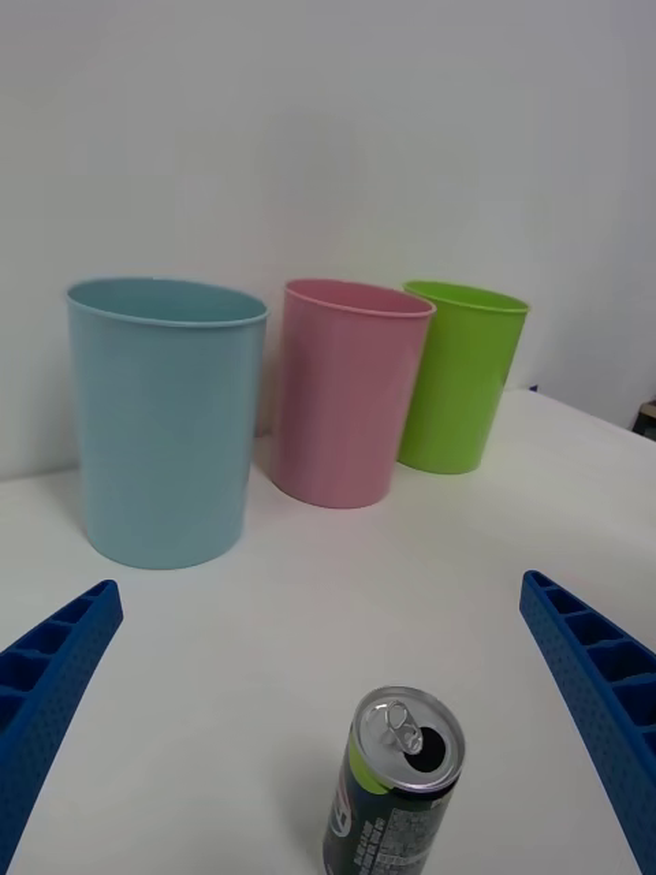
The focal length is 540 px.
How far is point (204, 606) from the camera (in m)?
0.44
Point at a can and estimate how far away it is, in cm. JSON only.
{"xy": [397, 782], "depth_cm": 22.5}
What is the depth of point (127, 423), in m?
0.41
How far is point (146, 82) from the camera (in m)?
0.49
